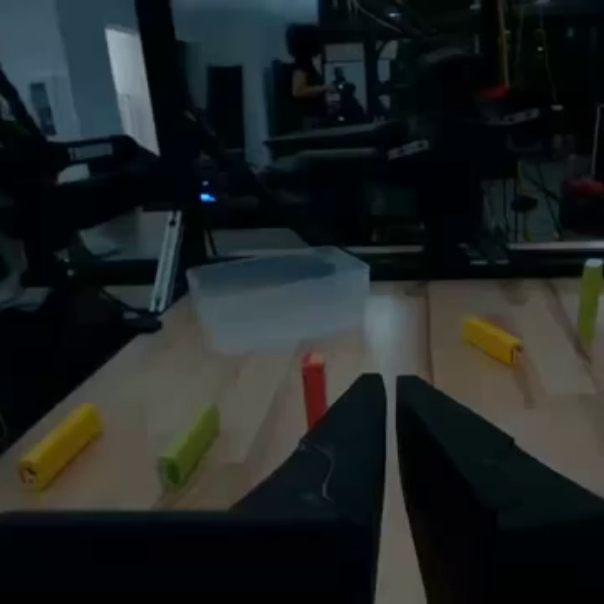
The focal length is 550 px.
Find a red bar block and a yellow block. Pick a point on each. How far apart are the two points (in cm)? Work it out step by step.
Red bar block: at (314, 386), depth ≈ 36.5 cm
Yellow block: at (64, 442), depth ≈ 39.9 cm
Difference across the image ≈ 19.2 cm
Depth difference = 39.9 − 36.5 = 3.4 cm
Straight-line distance = √(difference across the image² + depth difference²) = √(19.2² + 3.4²) = 19.5 cm
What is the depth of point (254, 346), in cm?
56.3
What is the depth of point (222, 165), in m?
0.741
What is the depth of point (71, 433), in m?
0.407
